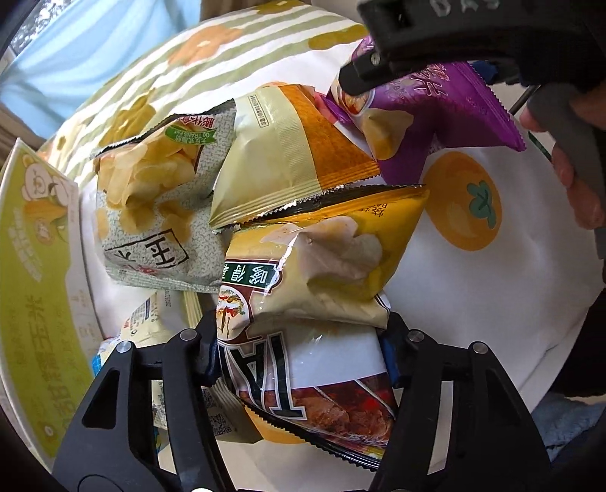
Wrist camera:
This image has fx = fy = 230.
Q1. How far is the white fruit-print cloth near (492,295) from where the picture was taken? Roughly is fine. Tell me briefly.
A1. The white fruit-print cloth near (492,295) sits 13 centimetres from the camera.

Q2. How far is the purple bag near (435,117) from where the picture was taken? Roughly is fine. Tell me briefly.
A2. The purple bag near (435,117) sits 10 centimetres from the camera.

Q3. How far is the orange-and-cream bag near (287,148) from where the picture was taken? Roughly is fine. Tell me briefly.
A3. The orange-and-cream bag near (287,148) sits 11 centimetres from the camera.

Q4. How far is the grey-green chip bag near (151,204) from where the picture was taken? Roughly is fine. Tell me briefly.
A4. The grey-green chip bag near (151,204) sits 10 centimetres from the camera.

Q5. How far is the yellow chip bag near (325,257) from where the picture was taken? Roughly is fine. Tell me briefly.
A5. The yellow chip bag near (325,257) sits 8 centimetres from the camera.

Q6. How far is the white-and-red bag near (325,382) from where the picture was taken? Roughly is fine. Tell me briefly.
A6. The white-and-red bag near (325,382) sits 7 centimetres from the camera.

Q7. Please report the distance between the lens and the surface at (419,273). Roughly is fine. Tell me briefly.
A7. The surface at (419,273) appears at a camera distance of 14 centimetres.

